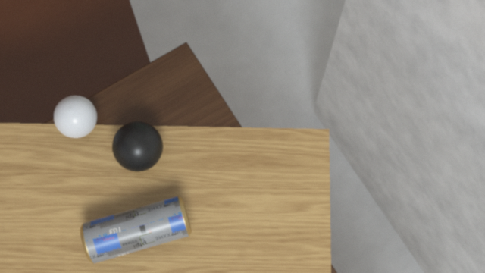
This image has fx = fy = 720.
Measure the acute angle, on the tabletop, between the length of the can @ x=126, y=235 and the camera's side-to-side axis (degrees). 16
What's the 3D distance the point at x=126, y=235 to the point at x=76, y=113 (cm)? 17.4
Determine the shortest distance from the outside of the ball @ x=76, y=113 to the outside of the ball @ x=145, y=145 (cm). 3.4
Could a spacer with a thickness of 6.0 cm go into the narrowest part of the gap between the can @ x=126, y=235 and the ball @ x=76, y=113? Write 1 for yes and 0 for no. 1
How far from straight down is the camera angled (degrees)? 16
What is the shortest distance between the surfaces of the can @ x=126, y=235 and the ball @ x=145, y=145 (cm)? 4.5
